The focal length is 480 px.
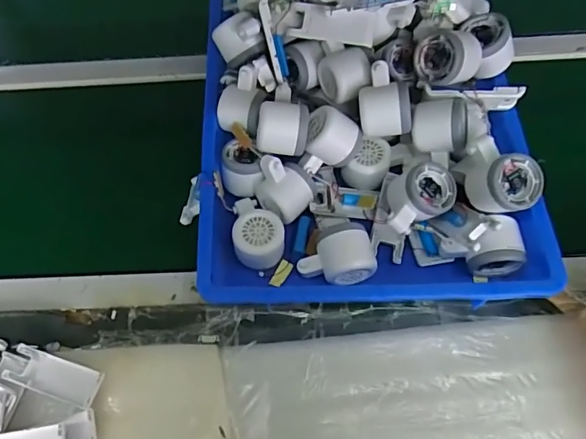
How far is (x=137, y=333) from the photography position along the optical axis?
0.525 meters

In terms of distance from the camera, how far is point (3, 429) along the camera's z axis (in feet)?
1.498

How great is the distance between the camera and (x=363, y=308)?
54.8 cm

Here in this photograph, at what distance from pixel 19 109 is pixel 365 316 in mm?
584

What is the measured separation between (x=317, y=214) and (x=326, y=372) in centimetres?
17.9

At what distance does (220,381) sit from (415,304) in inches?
9.22

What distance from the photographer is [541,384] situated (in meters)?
0.497

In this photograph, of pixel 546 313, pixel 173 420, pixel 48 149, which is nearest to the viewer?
pixel 173 420

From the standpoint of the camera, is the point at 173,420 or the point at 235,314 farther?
the point at 235,314

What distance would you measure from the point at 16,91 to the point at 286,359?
1.842 feet

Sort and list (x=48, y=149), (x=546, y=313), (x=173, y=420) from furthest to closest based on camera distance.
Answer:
1. (x=48, y=149)
2. (x=546, y=313)
3. (x=173, y=420)

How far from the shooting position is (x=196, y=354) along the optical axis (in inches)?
19.96

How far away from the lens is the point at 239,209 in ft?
1.805

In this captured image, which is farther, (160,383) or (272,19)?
(272,19)

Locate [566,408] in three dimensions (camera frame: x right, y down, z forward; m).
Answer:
(0.265, 0.184, 0.484)

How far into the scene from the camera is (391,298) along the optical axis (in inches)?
18.77

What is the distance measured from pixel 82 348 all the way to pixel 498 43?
58.3 cm

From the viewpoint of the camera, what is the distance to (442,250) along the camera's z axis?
547 mm

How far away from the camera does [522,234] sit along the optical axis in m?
0.531

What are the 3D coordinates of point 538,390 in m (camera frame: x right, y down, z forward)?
(0.244, 0.171, 0.495)

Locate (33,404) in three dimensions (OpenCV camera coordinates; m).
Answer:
(-0.284, 0.203, 0.501)

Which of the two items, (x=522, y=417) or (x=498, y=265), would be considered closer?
(x=522, y=417)

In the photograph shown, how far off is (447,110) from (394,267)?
0.601 feet
